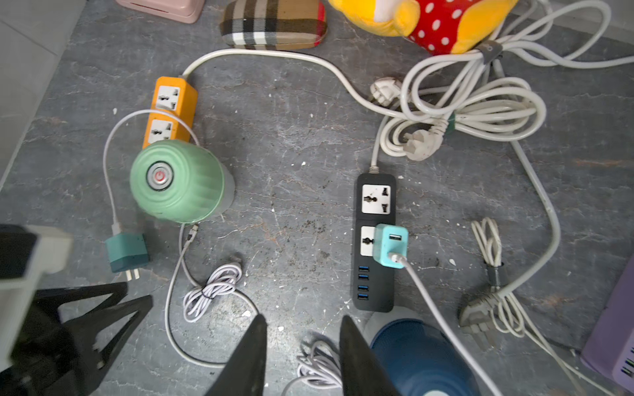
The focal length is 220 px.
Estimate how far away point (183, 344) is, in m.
0.318
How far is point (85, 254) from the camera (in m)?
0.349
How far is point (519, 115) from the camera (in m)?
0.247
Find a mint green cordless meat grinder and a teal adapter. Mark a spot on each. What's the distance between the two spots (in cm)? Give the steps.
Mint green cordless meat grinder: at (176, 181), depth ≈ 22.1 cm
Teal adapter: at (391, 245), depth ≈ 22.9 cm
Offset in the image plane ≈ 22.5 cm
Depth offset = 22.9 - 22.1 = 0.8 cm
Straight-line distance = √(offset in the image plane² + depth offset²) = √(22.5² + 0.8²) = 22.5 cm
